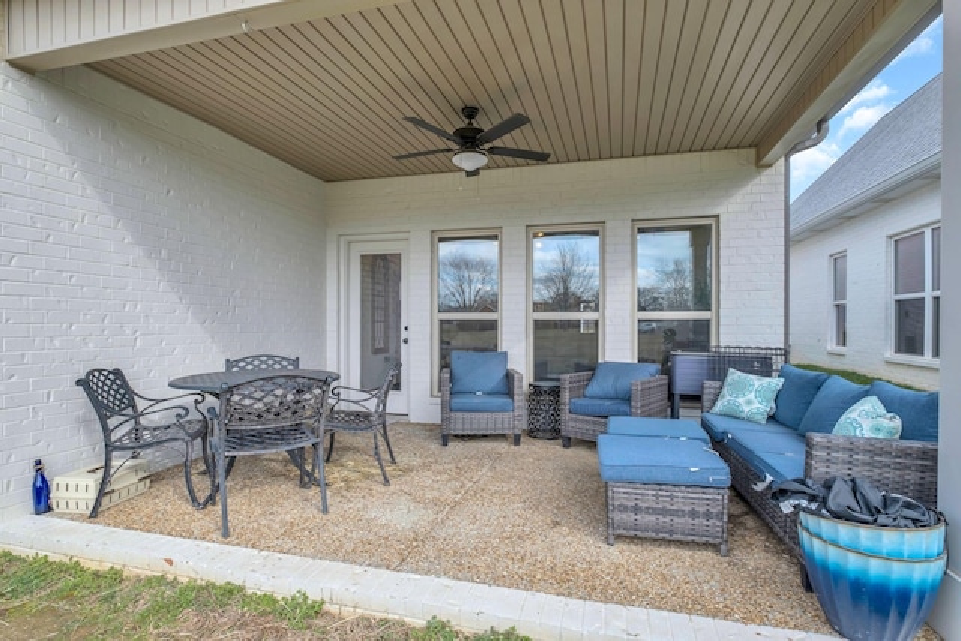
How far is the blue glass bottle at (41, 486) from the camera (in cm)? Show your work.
Edges: (39, 458), (42, 514)
Physical size ≈ 31.8 cm
Size in the image = √((42 − 39)² + (514 − 458)²) = 56 px
Focal length ≈ 460 px
Distance = focal length × physical size ÷ size in the image = 460 × 31.8 ÷ 56 = 261.2 cm
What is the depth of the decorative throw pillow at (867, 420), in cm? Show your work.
Edges: (835, 424), (903, 429)
Physical size ≈ 32.7 cm
Size in the image = √((903 − 835)² + (429 − 424)²) = 68 px
Distance = focal length × physical size ÷ size in the image = 460 × 32.7 ÷ 68 = 221.2 cm
